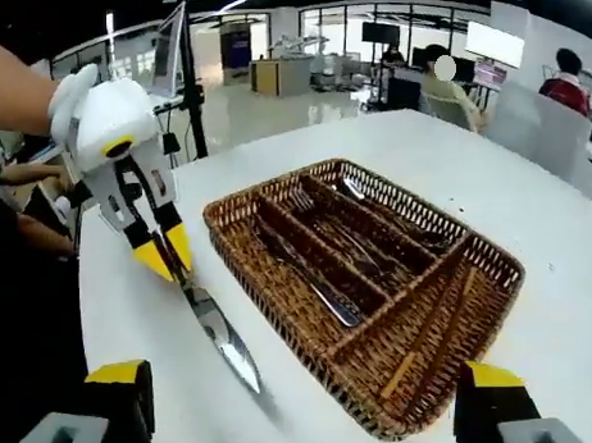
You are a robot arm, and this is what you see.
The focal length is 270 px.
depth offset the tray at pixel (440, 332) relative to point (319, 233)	-13 cm
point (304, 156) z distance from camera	59 cm
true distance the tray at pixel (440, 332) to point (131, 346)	34 cm
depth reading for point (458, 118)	165 cm
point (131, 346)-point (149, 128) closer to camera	point (149, 128)
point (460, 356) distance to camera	21 cm
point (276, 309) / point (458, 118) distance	206 cm
